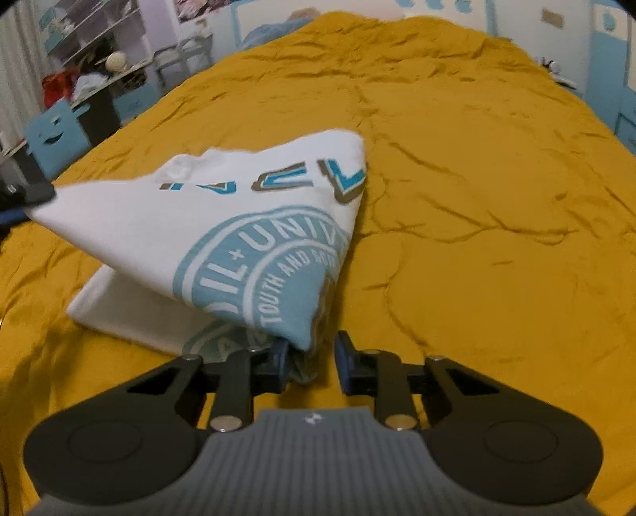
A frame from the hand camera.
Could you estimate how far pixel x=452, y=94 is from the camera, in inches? 19.9
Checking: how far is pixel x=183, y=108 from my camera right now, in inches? 30.6
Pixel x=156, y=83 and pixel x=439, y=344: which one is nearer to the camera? pixel x=439, y=344
